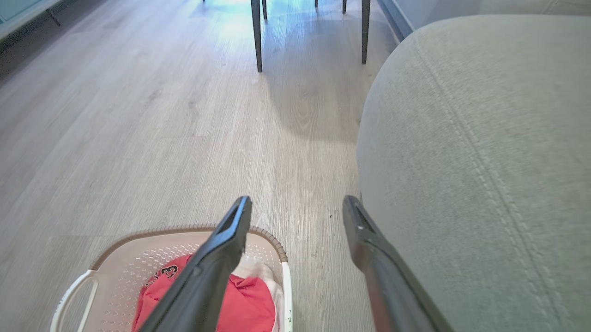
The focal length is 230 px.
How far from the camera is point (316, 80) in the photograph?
809 millimetres

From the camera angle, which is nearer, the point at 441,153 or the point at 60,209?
the point at 441,153

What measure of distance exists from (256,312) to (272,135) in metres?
0.447

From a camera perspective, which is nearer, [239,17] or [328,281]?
[328,281]

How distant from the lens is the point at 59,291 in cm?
44.6

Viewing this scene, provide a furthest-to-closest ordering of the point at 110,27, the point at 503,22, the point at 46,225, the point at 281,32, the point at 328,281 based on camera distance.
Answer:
the point at 110,27 → the point at 281,32 → the point at 46,225 → the point at 328,281 → the point at 503,22

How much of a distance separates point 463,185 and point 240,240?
178mm

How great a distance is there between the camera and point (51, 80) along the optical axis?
1.003 meters

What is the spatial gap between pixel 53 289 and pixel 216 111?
59.1 cm

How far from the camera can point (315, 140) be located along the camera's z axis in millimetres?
640

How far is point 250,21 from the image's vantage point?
3.763ft

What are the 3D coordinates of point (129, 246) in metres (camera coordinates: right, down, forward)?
(-0.254, 0.128, 0.342)

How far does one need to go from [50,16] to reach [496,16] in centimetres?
247.6

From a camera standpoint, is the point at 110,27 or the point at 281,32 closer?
the point at 281,32

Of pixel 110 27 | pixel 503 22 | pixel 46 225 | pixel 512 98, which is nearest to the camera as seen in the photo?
pixel 512 98

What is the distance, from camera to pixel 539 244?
131 mm

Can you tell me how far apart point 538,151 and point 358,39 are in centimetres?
96.1

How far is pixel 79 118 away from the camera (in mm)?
803

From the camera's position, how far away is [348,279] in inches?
16.67

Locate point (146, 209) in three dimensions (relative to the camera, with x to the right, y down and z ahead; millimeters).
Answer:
(-367, 114, 553)

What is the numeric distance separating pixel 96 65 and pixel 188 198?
0.984 m

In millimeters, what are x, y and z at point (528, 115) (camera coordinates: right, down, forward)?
(179, -36, 166)

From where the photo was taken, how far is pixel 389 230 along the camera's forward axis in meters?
0.275
